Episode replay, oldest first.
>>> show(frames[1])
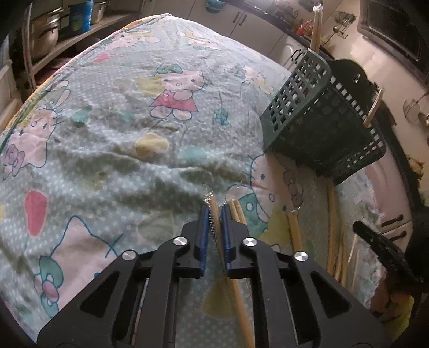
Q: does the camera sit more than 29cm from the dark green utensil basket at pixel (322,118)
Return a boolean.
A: false
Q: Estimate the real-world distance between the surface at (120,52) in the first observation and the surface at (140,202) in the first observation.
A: 24.2cm
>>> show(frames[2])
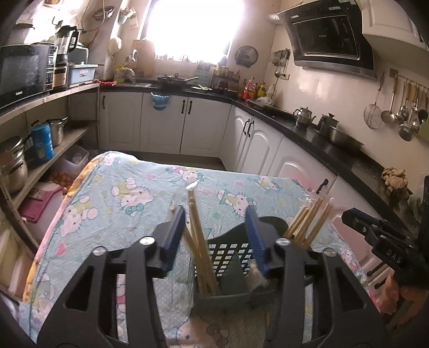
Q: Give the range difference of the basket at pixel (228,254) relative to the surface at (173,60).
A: -138.9cm
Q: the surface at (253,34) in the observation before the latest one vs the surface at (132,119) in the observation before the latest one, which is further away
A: the surface at (253,34) in the observation before the latest one
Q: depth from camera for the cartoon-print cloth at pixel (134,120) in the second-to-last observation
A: 13.6cm
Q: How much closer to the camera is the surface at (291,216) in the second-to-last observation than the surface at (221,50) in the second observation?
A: 153.8cm
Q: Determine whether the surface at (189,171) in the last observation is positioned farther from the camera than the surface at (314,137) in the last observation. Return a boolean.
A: false
